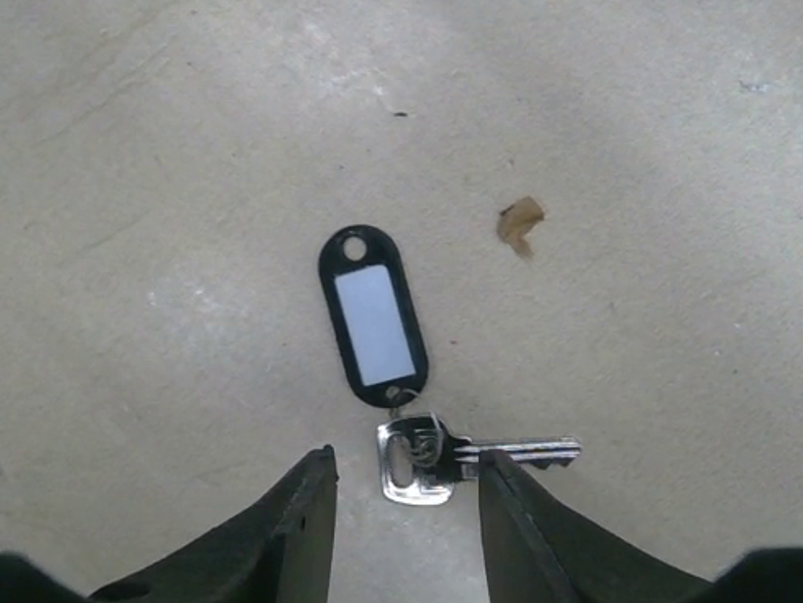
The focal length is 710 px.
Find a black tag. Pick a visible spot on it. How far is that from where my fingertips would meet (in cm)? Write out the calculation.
Where the fingertips would meet: pixel (407, 449), depth ~ 14.8 cm
Black tag: pixel (361, 264), depth ~ 18.6 cm
Forward = object depth - fingertip depth = 18.6 - 14.8 = 3.8 cm
Right of the fingertips ~ -1.2 cm
Down from the fingertips ~ -4.1 cm
Total distance = sqrt(forward**2 + right**2 + down**2) = sqrt(3.8**2 + (-1.2)**2 + (-4.1)**2) = 5.7 cm
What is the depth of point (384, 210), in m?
0.18
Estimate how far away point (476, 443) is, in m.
0.19
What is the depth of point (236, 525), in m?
0.10
